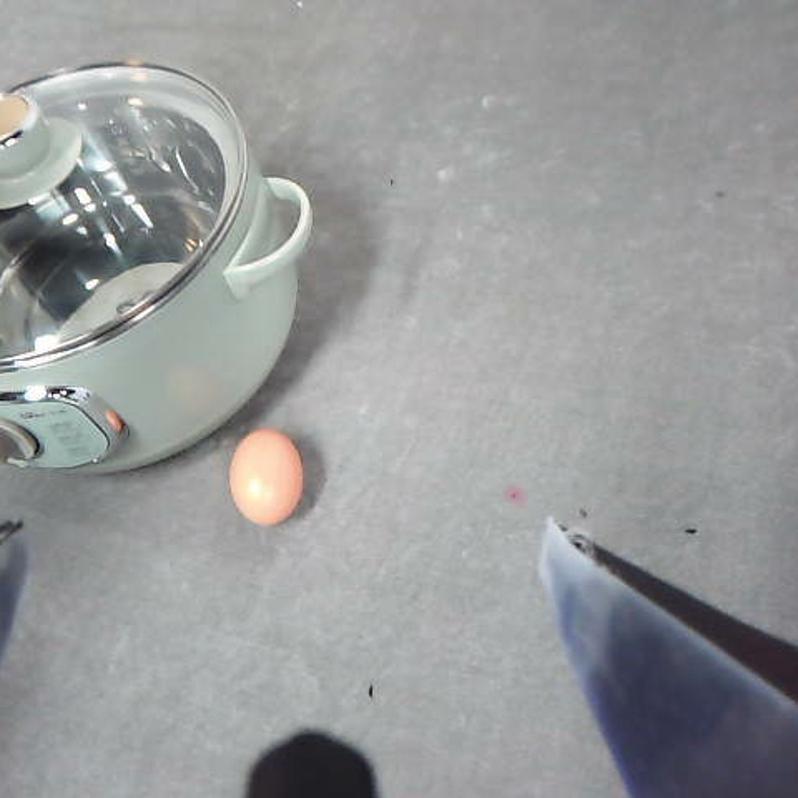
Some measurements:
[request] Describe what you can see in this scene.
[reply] A pale green electric pot with a clear lid and a side handle stands on a grey surface, partly cut off at the left edge. A brown egg lies on the surface just beside it. Parts of the gripper show at the edges of the view.
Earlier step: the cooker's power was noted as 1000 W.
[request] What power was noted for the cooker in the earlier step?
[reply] 1000 W
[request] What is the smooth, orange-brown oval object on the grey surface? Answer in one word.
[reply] Egg
[request] How far is it, along the gripper's heading, from the fingertips to the egg @ 266,474?
[reply] 0.262 m from the fingertips.
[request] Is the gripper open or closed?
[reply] The gripper is open.
